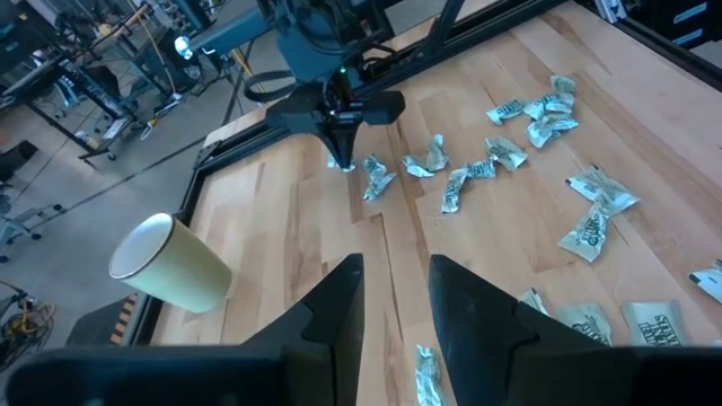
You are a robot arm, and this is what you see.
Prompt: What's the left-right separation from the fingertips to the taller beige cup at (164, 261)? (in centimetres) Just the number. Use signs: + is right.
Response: -24.1

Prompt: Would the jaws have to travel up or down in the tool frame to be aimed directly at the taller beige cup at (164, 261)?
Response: down

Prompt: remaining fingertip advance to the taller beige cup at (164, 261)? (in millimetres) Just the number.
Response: 273

